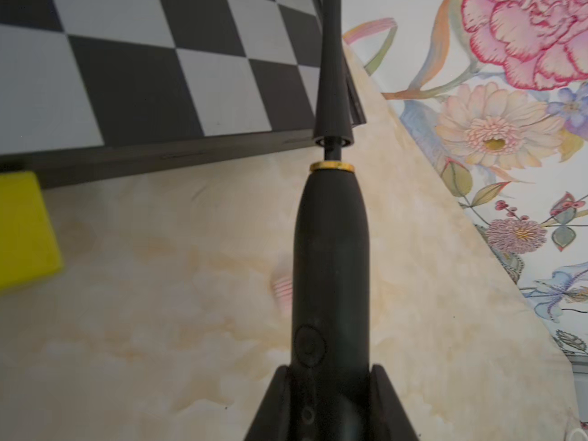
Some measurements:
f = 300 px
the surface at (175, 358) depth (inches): 5.5
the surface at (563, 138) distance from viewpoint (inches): 11.5
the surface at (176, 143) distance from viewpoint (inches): 4.8
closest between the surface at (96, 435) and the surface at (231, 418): surface at (96, 435)
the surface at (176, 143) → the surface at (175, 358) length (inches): 3.4
